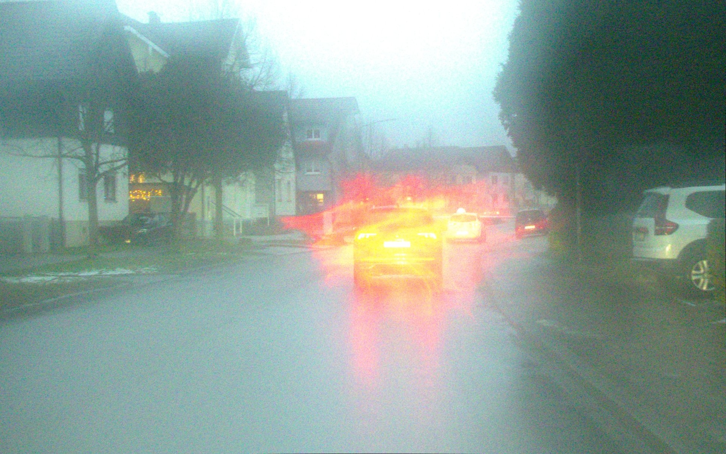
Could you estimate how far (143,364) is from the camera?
12.8 m

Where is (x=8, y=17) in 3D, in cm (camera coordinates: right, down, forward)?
(-562, -324, 2064)

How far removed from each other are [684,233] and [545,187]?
67.6ft

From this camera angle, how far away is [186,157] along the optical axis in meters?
60.9

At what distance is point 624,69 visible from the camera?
844 inches

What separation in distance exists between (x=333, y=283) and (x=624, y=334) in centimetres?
1159

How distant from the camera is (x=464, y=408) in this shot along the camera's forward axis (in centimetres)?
974

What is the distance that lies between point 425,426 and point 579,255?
27.0m

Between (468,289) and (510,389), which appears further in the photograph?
(468,289)

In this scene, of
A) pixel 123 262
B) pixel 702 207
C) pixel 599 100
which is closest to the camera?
pixel 702 207

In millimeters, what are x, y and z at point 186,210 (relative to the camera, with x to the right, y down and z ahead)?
(-8546, -553, 63526)

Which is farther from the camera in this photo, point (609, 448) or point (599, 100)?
point (599, 100)

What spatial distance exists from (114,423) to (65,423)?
1.13ft

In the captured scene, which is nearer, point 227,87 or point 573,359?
point 573,359

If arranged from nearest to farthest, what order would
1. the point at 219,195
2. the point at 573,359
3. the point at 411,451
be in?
the point at 411,451, the point at 573,359, the point at 219,195

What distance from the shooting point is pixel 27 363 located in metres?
13.1

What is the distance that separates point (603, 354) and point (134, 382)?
4.49 meters

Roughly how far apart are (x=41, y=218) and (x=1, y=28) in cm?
3005

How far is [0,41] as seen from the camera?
1891 cm

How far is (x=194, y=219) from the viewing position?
6393 cm

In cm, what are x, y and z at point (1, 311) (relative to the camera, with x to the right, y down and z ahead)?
(-543, 134, 1959)

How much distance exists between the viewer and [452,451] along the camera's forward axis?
26.6 ft

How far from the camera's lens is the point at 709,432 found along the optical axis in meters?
7.94
